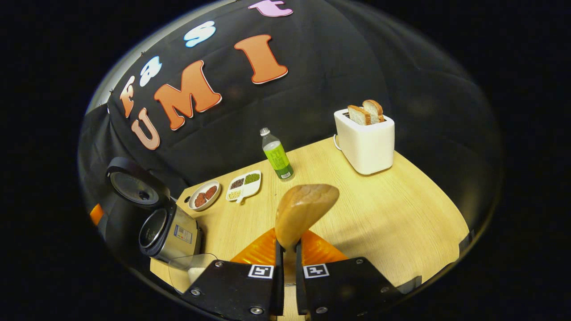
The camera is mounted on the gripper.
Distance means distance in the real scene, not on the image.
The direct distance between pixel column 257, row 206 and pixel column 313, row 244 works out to 36 centimetres.
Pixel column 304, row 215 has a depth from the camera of 8 centimetres.
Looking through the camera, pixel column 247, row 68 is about 46 centimetres away.
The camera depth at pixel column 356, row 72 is 47 centimetres.
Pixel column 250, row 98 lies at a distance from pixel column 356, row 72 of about 51 centimetres.
